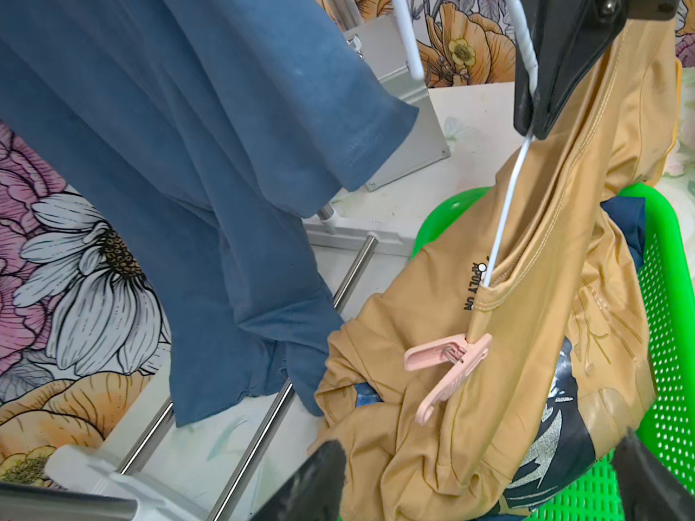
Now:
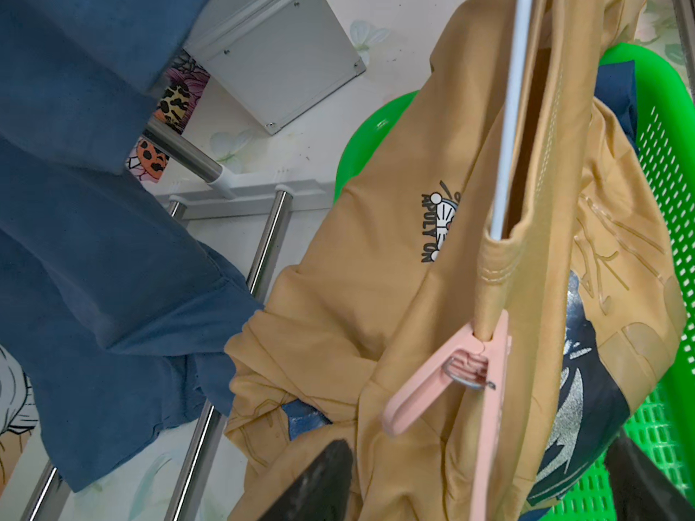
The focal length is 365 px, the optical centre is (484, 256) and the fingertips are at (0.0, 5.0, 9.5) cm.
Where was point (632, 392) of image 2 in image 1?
[599, 440]
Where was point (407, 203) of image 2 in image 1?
[462, 267]
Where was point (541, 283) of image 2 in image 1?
[531, 334]
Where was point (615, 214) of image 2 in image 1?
[611, 306]
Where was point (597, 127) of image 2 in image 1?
[607, 240]
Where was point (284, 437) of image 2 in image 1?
[352, 405]
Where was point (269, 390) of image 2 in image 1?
[349, 371]
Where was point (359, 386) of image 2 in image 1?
[407, 381]
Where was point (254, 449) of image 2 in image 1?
[330, 410]
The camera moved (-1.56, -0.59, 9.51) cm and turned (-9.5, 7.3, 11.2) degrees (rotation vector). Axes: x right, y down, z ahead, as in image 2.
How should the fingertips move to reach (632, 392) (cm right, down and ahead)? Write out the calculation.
In image 1: (599, 440)
Lens distortion: small
Without the rotation = (599, 440) rotated by (9.5, -7.3, -11.2) degrees = (569, 346)
Parallax in x = 569 − 632 = -63 px
Pixels from centre = 569 − 484 = 85 px
Depth = (focal length × move right − pixels from centre × move ahead) / parallax = (365 × (-1.56) − 85 × 9.51) / (-63) = (-569.4 − 808.35) / (-63) = -1377.75 / (-63) = 21.9 cm
Right of the camera ≈ 8.9 cm
Down from the camera ≈ 7.7 cm
From the fingertips = (right, down, depth) − fingertips = (8.9, 7.7, 21.9) − (0.0, 5.0, 9.5) = (8.9, 2.7, 12.4) cm
Between the fingers? no
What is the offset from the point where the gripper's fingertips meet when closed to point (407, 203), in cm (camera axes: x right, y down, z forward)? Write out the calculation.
In image 1: (462, 267)
Lens distortion: small, but non-square pixels can throw off triangulation
Estimated depth ≈ 24.3 cm
Right of the camera ≈ -5.1 cm
Down from the camera ≈ -3.3 cm
From the fingertips = (right, down, depth) − fingertips = (-5.1, -3.3, 24.3) − (0.0, 5.0, 9.5) = (-5.1, -8.3, 14.8) cm
Between the fingers? no
